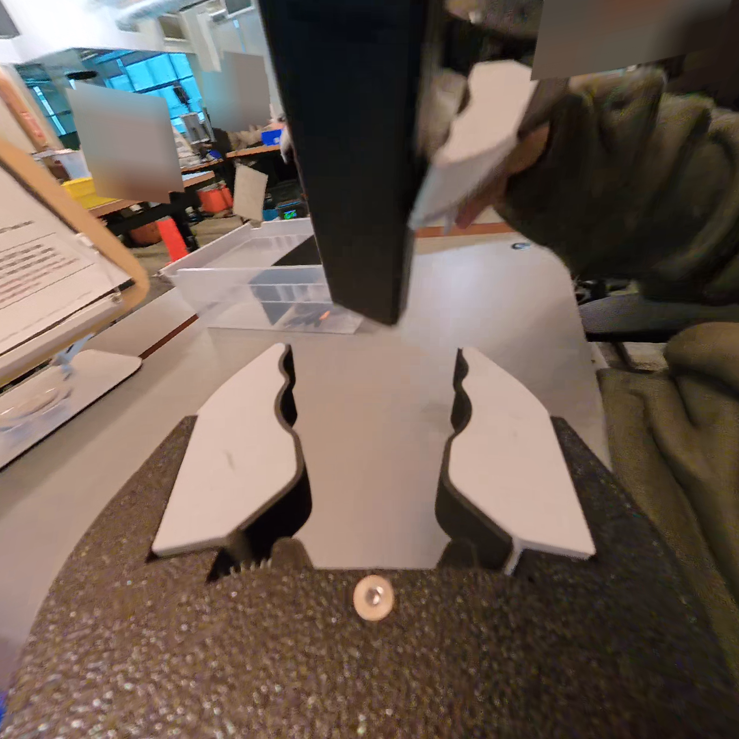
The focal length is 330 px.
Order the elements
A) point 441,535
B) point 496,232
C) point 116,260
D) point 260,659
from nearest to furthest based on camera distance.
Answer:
point 260,659
point 441,535
point 116,260
point 496,232

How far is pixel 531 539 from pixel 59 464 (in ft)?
1.506

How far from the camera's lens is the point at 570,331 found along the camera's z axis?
14.61 inches

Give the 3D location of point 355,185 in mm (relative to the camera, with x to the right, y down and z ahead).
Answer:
(-5, -71, 128)

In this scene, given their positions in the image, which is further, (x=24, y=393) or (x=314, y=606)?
(x=24, y=393)

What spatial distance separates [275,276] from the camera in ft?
1.357

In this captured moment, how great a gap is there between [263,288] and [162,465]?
0.394 metres

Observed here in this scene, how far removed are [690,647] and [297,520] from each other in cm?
6.9

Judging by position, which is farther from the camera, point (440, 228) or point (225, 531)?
point (440, 228)

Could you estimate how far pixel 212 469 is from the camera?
2.92 inches

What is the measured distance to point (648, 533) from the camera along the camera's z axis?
0.196 ft

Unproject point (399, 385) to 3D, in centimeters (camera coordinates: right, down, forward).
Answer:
(3.3, 1.7, 35.1)

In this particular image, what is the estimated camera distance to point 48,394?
43.6cm

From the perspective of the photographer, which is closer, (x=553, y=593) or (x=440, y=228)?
(x=553, y=593)

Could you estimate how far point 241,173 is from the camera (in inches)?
123.88

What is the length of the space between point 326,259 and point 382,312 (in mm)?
43

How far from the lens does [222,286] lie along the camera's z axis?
1.500 feet

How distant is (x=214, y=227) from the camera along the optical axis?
4.462 meters

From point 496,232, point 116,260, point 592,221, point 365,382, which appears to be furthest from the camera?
point 496,232

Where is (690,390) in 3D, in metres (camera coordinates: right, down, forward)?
(0.246, 0.016, 0.245)

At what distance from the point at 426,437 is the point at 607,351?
0.870 feet

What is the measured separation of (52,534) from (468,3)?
458mm

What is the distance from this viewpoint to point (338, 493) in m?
0.262
